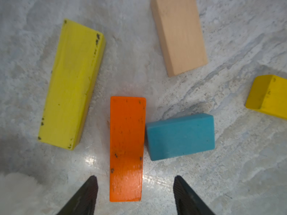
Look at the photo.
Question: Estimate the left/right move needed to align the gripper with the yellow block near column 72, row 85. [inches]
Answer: Roughly 1.9 in left.

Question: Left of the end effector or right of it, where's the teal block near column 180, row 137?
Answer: Pretty sure it's right.

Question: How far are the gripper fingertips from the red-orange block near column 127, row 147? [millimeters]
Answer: The fingertips are 24 mm from the red-orange block near column 127, row 147.

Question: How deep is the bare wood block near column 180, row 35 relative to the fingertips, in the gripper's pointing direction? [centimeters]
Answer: Around 4.4 cm to go.

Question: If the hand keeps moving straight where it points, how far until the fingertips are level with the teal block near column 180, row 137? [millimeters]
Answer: Close to 21 mm.

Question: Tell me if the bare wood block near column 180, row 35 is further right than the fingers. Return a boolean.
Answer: true

